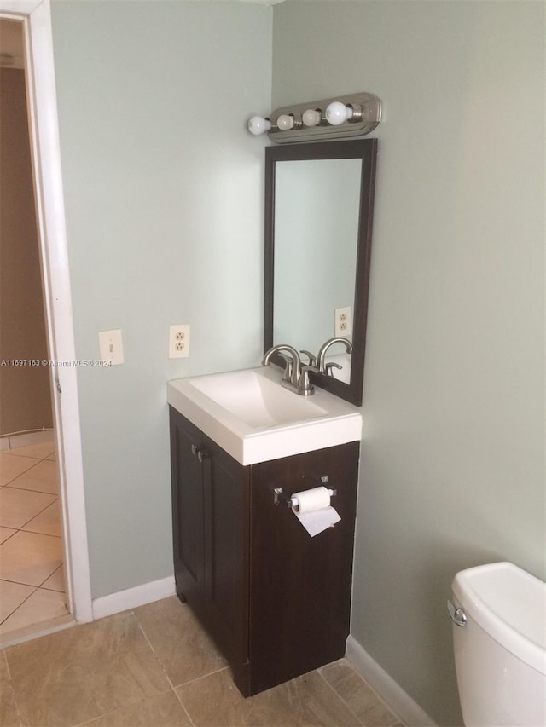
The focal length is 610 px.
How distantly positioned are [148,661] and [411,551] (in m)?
1.04

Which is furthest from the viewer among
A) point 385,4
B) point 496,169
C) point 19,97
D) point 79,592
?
point 19,97

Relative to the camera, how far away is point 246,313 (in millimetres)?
2357

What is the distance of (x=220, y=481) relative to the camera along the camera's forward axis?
6.37 ft

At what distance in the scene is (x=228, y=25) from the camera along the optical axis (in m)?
2.07

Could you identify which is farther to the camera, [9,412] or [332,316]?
[9,412]

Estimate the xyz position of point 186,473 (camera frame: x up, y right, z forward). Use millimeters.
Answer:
(-404, -317, 2229)

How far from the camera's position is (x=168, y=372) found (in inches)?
89.4

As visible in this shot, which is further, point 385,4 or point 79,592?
point 79,592

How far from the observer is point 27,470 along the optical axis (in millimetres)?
3475

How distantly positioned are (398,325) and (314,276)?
48cm

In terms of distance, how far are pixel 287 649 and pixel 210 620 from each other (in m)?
0.33

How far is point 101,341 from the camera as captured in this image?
211 centimetres

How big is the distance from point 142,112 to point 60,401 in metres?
1.01

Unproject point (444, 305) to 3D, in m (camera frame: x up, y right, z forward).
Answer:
(0.15, 0.44, 1.55)

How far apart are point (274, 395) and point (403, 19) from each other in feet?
4.09

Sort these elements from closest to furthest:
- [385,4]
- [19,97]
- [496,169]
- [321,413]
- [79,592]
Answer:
[496,169] → [385,4] → [321,413] → [79,592] → [19,97]

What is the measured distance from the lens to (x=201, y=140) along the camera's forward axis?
2121mm

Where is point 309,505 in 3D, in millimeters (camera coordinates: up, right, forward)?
(-420, 107, 1791)

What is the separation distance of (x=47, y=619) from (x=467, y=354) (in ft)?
6.11

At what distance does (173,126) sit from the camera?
2066 millimetres

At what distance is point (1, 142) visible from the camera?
10.8 ft
